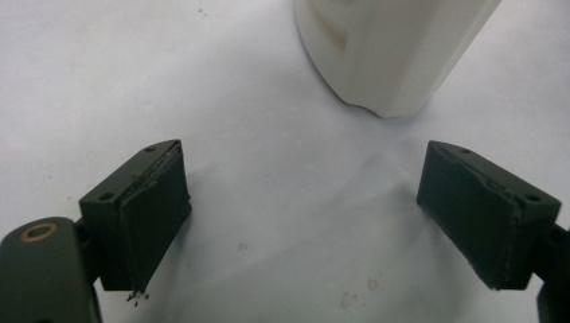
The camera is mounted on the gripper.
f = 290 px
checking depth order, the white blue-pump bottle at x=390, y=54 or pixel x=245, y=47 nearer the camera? The white blue-pump bottle at x=390, y=54.
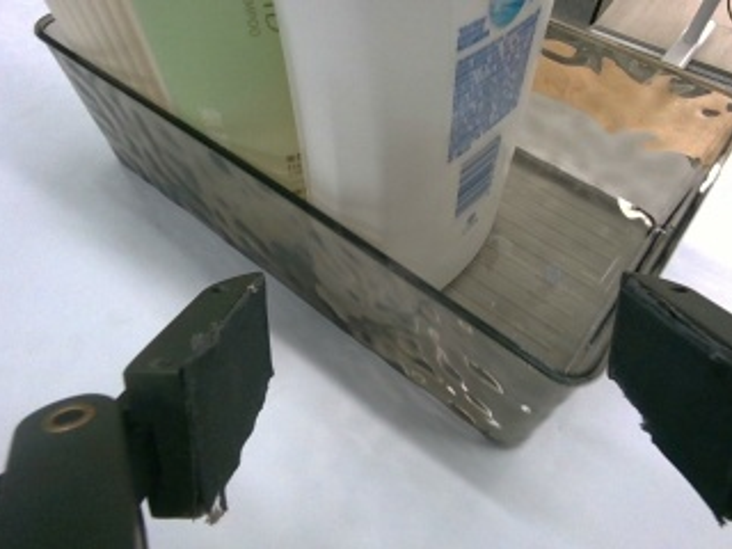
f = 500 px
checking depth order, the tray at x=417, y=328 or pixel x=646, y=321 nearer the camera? Pixel x=646, y=321.
